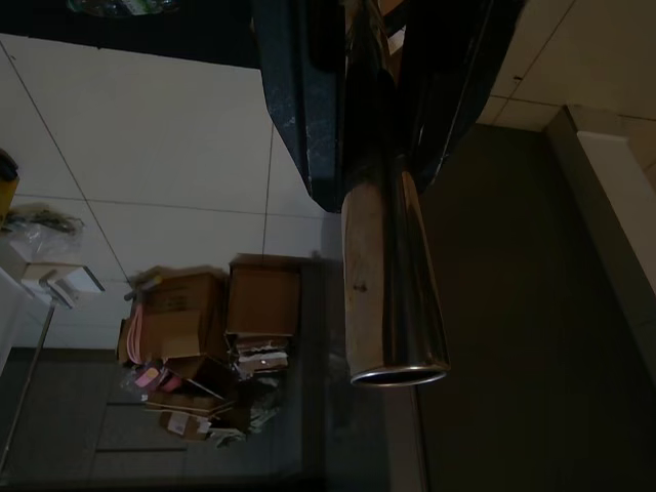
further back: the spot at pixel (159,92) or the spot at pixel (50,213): The spot at pixel (50,213).
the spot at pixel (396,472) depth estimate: 576 millimeters.
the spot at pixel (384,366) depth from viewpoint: 64 millimeters.
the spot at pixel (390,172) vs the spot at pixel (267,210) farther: The spot at pixel (267,210).
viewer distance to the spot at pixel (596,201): 852 millimeters.
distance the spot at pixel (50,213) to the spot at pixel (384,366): 1456 millimeters.
